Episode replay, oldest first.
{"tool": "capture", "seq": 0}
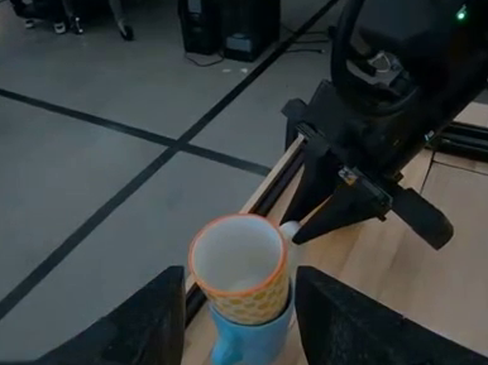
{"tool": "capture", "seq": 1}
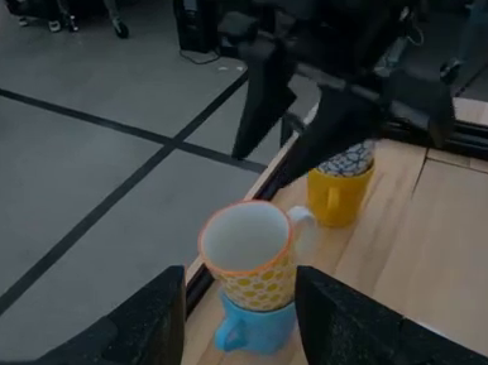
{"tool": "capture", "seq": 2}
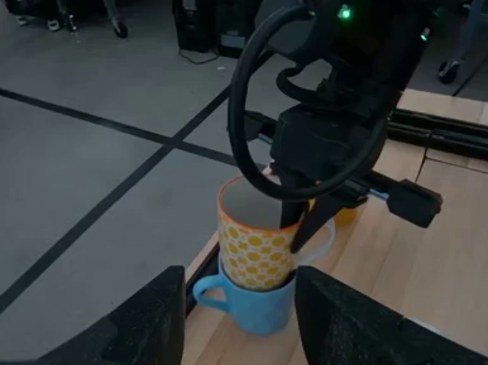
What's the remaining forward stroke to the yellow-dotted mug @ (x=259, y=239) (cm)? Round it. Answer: 23
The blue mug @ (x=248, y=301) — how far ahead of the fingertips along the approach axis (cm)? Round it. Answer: 27
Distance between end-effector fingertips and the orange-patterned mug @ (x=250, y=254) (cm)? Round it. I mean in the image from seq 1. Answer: 25
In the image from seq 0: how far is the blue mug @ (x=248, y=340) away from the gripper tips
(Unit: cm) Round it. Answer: 30
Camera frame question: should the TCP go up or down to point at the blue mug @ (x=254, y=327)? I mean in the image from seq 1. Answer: down
